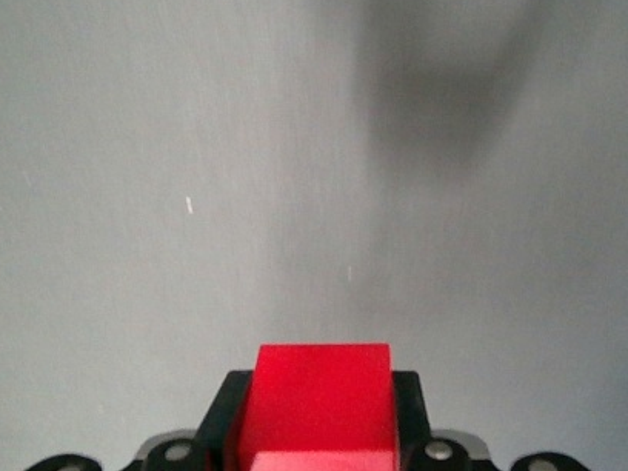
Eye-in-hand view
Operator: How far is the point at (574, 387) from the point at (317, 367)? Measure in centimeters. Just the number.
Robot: 17
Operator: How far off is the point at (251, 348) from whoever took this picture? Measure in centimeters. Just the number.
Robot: 27
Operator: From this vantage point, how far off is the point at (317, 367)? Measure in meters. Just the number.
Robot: 0.15
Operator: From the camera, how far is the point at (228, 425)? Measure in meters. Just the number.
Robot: 0.13
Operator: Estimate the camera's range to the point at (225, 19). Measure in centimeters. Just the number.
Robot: 19
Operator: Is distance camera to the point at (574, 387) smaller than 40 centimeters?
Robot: yes
